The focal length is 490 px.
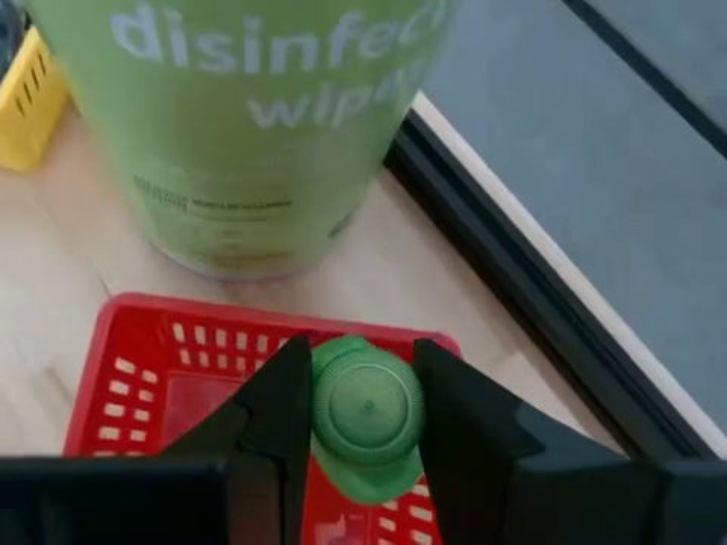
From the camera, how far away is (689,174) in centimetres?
137.8

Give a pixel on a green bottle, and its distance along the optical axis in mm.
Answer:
(364, 412), 87 mm

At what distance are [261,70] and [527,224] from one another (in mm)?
172

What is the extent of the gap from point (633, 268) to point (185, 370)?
1280 mm

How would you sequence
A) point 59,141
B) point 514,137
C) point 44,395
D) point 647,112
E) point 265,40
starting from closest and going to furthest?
point 265,40 < point 44,395 < point 59,141 < point 514,137 < point 647,112

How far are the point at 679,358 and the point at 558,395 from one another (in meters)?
1.165

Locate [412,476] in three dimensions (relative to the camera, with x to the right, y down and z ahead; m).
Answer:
(0.009, 0.038, 0.093)

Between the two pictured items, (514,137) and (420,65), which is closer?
(420,65)

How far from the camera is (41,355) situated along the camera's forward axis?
0.182 m

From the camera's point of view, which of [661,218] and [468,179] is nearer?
[468,179]

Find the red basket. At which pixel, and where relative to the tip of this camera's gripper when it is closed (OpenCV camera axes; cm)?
(158, 377), offset (-7.5, 2.0, 6.4)

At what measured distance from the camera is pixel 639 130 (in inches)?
54.82

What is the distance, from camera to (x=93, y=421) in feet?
0.434

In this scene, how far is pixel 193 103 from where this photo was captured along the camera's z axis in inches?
3.80

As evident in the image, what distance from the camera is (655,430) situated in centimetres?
21.0

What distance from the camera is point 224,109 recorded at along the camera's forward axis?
3.88 inches

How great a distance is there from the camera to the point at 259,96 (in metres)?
0.096

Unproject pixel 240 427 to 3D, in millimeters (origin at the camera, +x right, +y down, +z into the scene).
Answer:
(-17, 21, 64)

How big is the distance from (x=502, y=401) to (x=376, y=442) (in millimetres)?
24
